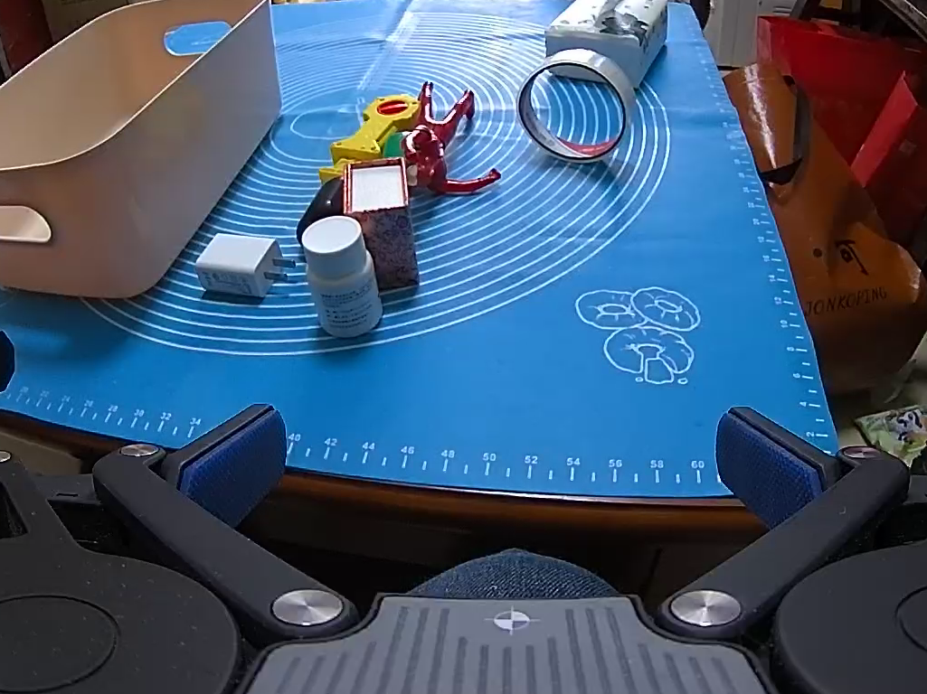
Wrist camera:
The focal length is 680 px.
Q: What's the minimum gripper opening that fits around the white bottle at pixel (x=341, y=268) in meters? Leave out the unit.
A: 0.035
Q: Would you say the white bottle at pixel (x=341, y=268) or the tissue box at pixel (x=628, y=32) is farther from the camera?
A: tissue box
Q: Give the depth of the yellow toy at pixel (x=391, y=113) relative to the camera. I need it in meters. Leave out the unit.
A: 0.527
